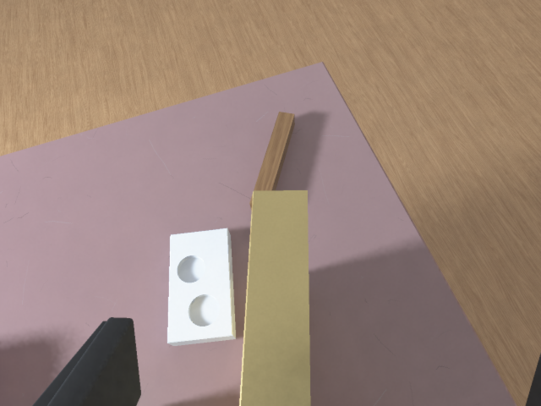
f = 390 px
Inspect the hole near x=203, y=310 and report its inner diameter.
2.0 cm
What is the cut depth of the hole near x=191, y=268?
0.5 cm
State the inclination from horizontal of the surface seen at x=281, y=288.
0 degrees
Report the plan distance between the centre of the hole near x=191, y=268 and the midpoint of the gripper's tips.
10.6 cm
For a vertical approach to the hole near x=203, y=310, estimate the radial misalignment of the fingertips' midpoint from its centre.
8.1 cm
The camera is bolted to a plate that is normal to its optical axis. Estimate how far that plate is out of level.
28 degrees
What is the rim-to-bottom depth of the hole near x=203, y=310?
0.4 cm
